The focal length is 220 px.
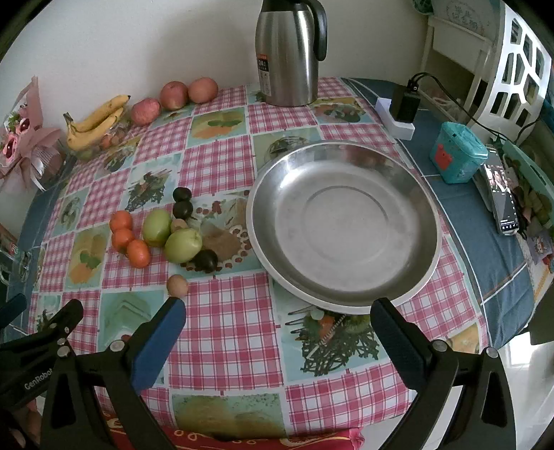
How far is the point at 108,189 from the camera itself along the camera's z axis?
341 mm

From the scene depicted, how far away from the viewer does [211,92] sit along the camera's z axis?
17.58 inches

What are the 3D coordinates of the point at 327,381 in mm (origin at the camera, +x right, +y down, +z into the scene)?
(49, 148, 167)

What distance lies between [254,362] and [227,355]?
0.028m

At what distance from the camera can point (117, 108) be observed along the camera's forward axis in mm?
403

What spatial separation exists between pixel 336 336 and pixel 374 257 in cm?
10.1

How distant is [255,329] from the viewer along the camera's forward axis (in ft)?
0.673

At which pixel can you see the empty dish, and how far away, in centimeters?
(344, 227), 26.2 centimeters

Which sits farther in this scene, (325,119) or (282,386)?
(325,119)

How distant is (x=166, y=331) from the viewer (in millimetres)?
79

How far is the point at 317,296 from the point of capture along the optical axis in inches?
7.58

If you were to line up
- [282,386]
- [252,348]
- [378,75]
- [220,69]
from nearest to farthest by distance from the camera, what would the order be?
[282,386] < [252,348] < [220,69] < [378,75]

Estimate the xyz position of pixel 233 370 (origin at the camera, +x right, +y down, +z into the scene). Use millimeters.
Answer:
(-43, 143, 181)

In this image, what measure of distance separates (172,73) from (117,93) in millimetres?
174

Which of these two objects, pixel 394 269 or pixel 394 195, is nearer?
pixel 394 269

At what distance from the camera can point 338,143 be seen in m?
0.294

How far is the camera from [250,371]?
179 mm

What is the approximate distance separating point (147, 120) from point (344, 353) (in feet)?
1.998
